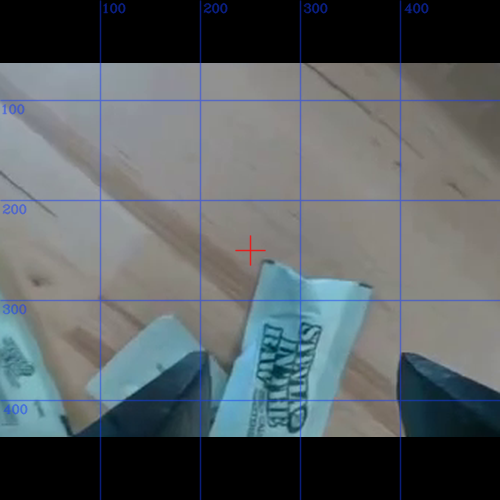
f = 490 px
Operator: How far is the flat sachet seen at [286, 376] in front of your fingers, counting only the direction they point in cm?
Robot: The flat sachet seen at [286, 376]: 2.4 cm.
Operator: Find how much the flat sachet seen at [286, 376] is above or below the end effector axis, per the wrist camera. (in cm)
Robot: Looks like 1.6 cm down.
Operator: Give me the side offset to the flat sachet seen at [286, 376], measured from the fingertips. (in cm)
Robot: Roughly 0.4 cm to the left.
